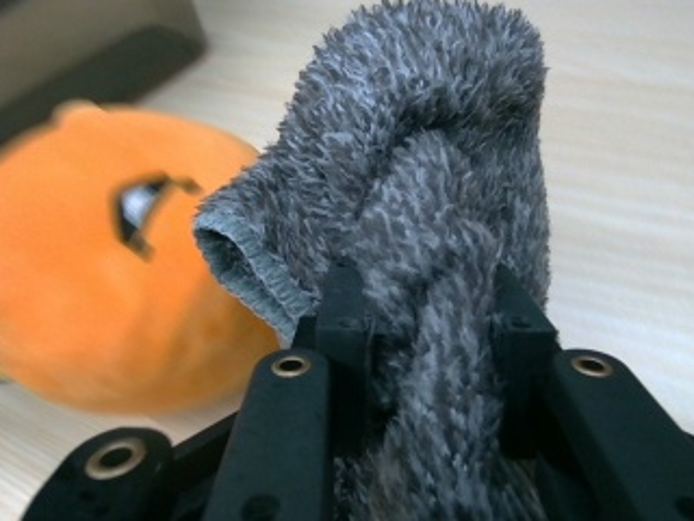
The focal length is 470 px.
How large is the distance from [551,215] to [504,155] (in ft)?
0.498

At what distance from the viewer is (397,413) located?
72 millimetres

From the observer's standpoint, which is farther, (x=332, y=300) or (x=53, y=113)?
(x=53, y=113)

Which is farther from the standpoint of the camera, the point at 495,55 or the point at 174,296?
the point at 174,296

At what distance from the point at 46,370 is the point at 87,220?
0.054 metres

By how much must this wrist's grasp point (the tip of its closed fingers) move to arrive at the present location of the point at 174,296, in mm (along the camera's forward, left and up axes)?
(53, 74, -6)

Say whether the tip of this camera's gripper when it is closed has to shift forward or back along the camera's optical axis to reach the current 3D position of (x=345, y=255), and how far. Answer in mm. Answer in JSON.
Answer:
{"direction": "back", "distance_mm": 25}

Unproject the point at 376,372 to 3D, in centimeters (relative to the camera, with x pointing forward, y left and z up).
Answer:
(7.6, -0.5, -1.8)

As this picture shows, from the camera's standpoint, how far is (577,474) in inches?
2.35

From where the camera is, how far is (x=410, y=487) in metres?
0.068

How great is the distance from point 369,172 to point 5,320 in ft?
0.493

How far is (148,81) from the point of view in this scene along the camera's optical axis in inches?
15.32

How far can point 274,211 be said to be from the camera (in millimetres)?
92

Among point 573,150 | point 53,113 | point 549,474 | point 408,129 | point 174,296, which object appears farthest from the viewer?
point 53,113

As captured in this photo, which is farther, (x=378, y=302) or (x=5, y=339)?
(x=5, y=339)

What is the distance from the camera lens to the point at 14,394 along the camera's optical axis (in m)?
0.247

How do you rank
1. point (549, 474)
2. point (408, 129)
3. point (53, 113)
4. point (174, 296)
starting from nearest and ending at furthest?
point (549, 474)
point (408, 129)
point (174, 296)
point (53, 113)

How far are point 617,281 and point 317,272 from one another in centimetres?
17.4

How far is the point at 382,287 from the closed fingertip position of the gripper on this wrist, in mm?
36

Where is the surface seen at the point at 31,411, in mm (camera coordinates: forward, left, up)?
(238, 154, -74)

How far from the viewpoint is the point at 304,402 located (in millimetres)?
63

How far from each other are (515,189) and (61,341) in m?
0.152

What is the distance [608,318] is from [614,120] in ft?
0.439

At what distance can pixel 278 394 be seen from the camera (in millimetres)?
65

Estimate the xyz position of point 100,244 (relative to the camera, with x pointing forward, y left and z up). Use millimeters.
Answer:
(171, 86, 6)

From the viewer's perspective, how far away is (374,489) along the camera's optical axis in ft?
0.238

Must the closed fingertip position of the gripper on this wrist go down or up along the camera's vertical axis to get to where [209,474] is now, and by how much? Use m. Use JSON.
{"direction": "down", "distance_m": 0.024}
